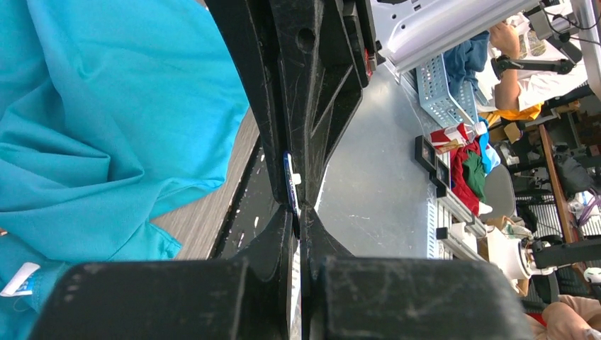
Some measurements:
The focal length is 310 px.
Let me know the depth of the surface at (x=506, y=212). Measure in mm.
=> The depth is 1265 mm.
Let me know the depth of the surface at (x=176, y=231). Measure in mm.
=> The depth is 328 mm.
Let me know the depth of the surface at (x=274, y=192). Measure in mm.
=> The depth is 154 mm.
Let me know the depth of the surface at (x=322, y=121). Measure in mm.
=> The depth is 160 mm.
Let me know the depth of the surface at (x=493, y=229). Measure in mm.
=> The depth is 876 mm.
